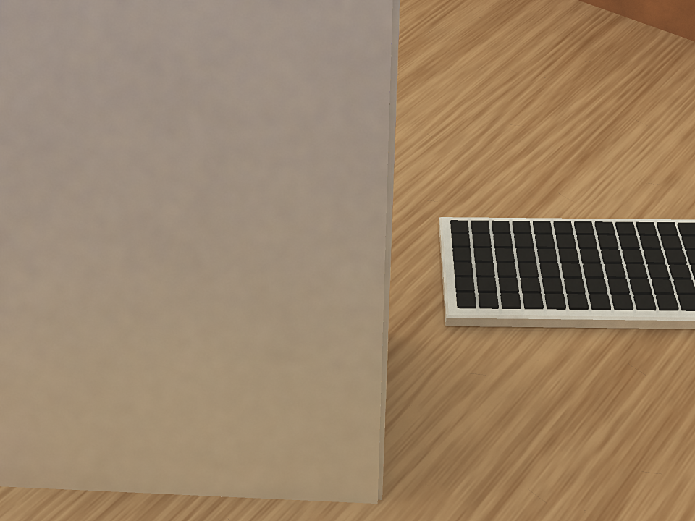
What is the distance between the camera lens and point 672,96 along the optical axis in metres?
1.161

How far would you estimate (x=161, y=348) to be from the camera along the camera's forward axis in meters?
0.678

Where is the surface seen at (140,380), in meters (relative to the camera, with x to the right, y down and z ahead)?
(-0.136, 0.079, 0.701)

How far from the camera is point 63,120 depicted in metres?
0.560

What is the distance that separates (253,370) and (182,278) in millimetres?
88

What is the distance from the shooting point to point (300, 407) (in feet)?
2.333

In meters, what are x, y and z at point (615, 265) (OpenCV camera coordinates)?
(0.236, 0.004, 0.942)

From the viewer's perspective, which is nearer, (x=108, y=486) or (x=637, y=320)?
(x=108, y=486)

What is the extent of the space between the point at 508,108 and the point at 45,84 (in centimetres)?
68.7

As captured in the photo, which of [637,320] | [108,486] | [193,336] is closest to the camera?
[193,336]

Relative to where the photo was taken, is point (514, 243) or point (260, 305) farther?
point (514, 243)

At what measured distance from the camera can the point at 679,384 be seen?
0.864 metres

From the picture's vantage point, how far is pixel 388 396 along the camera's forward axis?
856 millimetres

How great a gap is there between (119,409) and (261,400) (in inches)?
3.89

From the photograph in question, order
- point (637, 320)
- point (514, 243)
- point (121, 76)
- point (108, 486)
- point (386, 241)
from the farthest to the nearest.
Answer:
point (514, 243) > point (637, 320) > point (108, 486) > point (386, 241) > point (121, 76)

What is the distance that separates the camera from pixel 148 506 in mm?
781

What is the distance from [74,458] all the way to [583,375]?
1.328ft

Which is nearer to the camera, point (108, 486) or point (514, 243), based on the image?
point (108, 486)

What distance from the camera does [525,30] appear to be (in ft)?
4.138

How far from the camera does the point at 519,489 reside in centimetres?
79.1

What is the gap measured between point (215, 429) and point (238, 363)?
2.85 inches

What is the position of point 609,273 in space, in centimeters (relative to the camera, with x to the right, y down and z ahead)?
(23.0, 1.1, 93.5)

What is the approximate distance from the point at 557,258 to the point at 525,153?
0.172 m
